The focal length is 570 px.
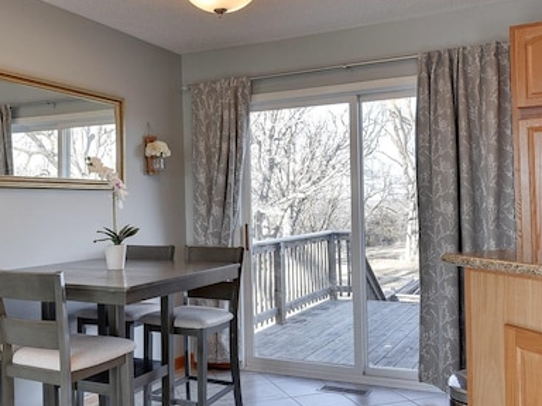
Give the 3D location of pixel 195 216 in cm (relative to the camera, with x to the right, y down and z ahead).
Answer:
(-61, 11, 459)

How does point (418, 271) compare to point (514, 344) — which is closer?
point (514, 344)

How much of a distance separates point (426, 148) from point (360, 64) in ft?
2.57

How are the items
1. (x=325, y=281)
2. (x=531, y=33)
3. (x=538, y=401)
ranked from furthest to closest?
(x=325, y=281)
(x=531, y=33)
(x=538, y=401)

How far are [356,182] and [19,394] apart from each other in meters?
2.59

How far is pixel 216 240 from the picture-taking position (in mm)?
4470

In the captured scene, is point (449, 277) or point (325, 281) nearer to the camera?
point (449, 277)

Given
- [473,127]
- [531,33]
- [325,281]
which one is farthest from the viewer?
[325,281]

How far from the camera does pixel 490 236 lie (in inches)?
143

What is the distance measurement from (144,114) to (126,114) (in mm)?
217

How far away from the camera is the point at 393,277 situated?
414 cm

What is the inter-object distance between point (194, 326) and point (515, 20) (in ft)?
9.00

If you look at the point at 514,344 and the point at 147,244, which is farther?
the point at 147,244

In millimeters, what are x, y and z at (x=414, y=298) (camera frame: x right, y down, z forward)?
(1011, 675, 4084)

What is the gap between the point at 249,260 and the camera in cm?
451

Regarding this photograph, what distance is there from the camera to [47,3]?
345cm

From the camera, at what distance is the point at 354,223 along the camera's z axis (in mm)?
4189

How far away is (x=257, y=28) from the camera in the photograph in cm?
410

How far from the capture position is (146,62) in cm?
432

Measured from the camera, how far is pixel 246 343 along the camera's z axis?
4.54m

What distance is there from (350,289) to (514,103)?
5.77 ft

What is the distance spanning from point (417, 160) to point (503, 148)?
0.53m

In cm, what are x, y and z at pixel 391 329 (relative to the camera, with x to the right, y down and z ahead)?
(87, 92, 417)
